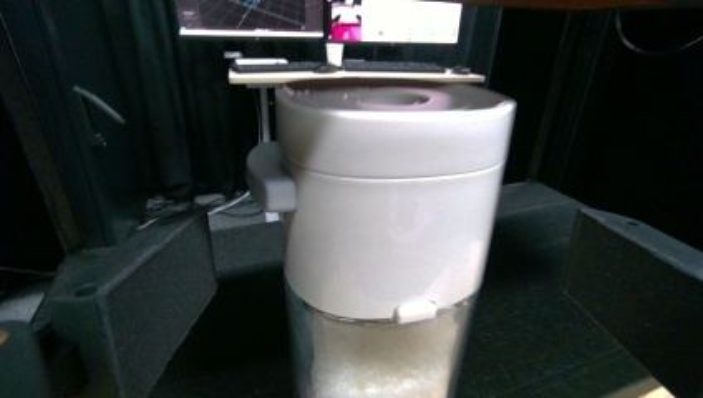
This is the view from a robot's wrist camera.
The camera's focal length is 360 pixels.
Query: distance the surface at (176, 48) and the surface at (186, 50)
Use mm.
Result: 43 millimetres
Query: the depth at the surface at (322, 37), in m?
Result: 1.713 metres
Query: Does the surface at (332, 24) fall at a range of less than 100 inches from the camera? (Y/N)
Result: Y
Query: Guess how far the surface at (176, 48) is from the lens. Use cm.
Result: 166.5 centimetres
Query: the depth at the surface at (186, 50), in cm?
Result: 167.6 centimetres
